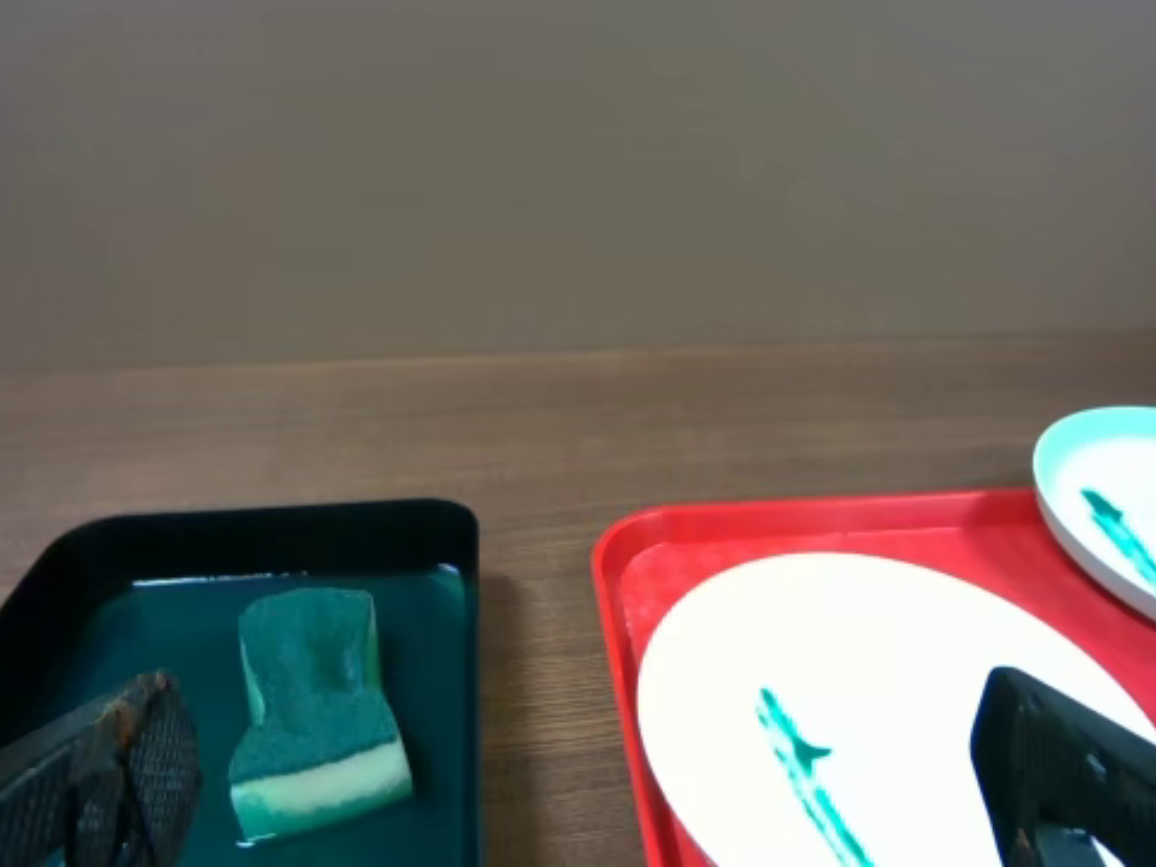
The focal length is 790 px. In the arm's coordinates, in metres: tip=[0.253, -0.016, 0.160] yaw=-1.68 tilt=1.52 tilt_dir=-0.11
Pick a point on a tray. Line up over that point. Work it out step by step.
Tray: at (627, 579)
Spot straight below the gripper: below the image
Error right in the image ≈ 0.023 m
Error up in the image ≈ 0.229 m
Image right, in the arm's axes = (cos(yaw), sin(yaw)) = (cos(-1.68), sin(-1.68)) = (-0.109, -0.994)
Image up, in the arm's axes = (-sin(yaw), cos(yaw)) = (0.994, -0.109)
Move = error right · image right + error up · image up = 0.023 · (-0.109, -0.994) + 0.229 · (0.994, -0.109) = (0.225, -0.048) m
New position = tip + move = (0.253, -0.016) + (0.225, -0.048) = (0.478, -0.064) m
Length of the move = √(0.225² + (-0.048)²) = 0.230 m
Lined up already (within 0.02 m)? 0.230 ≥ 0.02, so no
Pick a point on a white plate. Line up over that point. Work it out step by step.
White plate: at (875, 702)
Spot straight below the gripper: below the image
Error right in the image ≈ 0.118 m
Error up in the image ≈ 0.152 m
Image right, in the arm's axes = (cos(yaw), sin(yaw)) = (cos(-1.68), sin(-1.68)) = (-0.109, -0.994)
Image up, in the arm's axes = (-sin(yaw), cos(yaw)) = (0.994, -0.109)
Move = error right · image right + error up · image up = 0.118 · (-0.109, -0.994) + 0.152 · (0.994, -0.109) = (0.138, -0.134) m
New position = tip + move = (0.253, -0.016) + (0.138, -0.134) = (0.391, -0.150) m
Length of the move = √(0.138² + (-0.134)²) = 0.192 m
Lined up already (within 0.02 m)? 0.192 ≥ 0.02, so no
